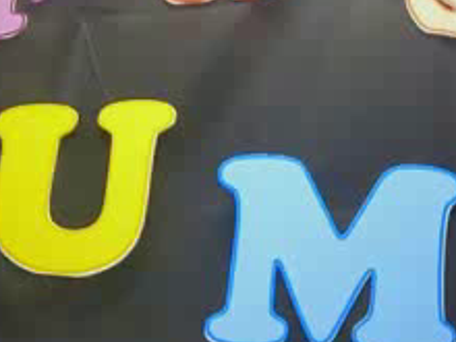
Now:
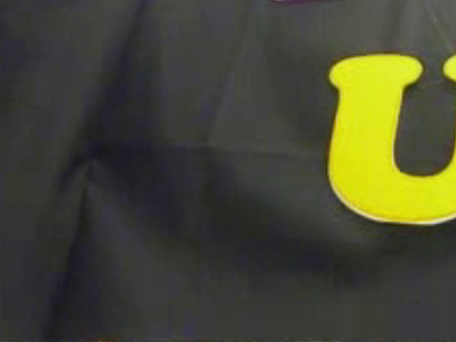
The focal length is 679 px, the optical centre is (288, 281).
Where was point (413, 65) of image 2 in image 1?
[70, 114]
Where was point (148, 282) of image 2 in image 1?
out of view
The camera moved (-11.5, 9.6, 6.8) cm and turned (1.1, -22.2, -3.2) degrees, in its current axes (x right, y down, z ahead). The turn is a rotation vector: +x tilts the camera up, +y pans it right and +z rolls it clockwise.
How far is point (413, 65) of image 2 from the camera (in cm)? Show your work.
In image 1: (70, 114)
Lens distortion: too large to triangulate
Depth ≈ 101.0 cm
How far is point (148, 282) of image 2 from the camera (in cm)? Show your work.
In image 1: out of view, so can't triangulate
Depth ≈ 114.2 cm
